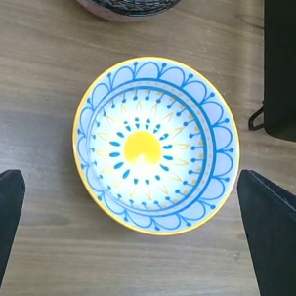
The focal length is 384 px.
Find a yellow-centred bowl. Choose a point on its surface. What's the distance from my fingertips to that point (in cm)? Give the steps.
Where the fingertips would meet: pixel (129, 178), depth ≈ 14.9 cm
Yellow-centred bowl: pixel (155, 146), depth ≈ 30.6 cm
Ahead = object depth - fingertip depth = 30.6 - 14.9 = 15.7 cm
Right of the fingertips ≈ 1.4 cm
Down from the fingertips ≈ -0.6 cm
Distance = √(ahead² + right² + down²) = √(15.7² + 1.4² + (-0.6)²) = 15.8 cm
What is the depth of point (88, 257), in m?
0.295
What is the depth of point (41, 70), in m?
0.313
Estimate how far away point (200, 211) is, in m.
0.266
